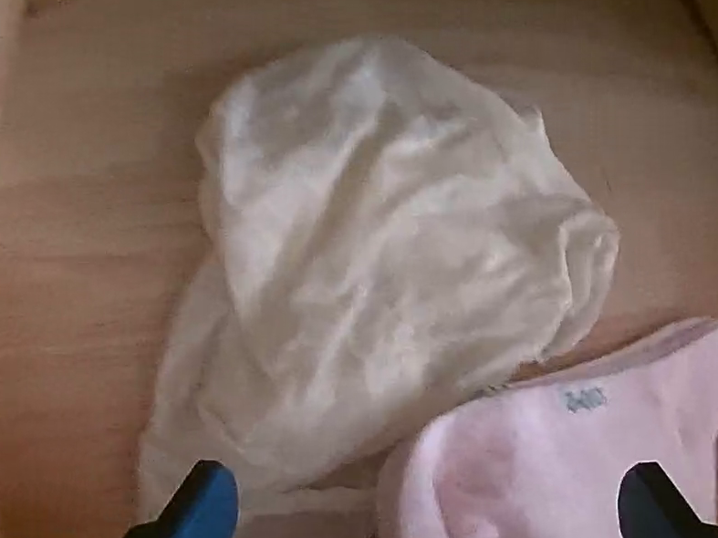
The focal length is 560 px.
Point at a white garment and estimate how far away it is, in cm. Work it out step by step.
Pixel: (408, 246)
Edges: (196, 275), (573, 344)
Size in pixels = sqrt((573 - 196)^2 + (344 - 275)^2) = 383 px
Physical size ≈ 12.4 cm
Depth = focal length * physical size / size in pixels = 560 * 12.4 / 383 = 18.1 cm
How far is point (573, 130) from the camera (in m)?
0.210
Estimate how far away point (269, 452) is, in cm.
15.1
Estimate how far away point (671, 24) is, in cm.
24.2
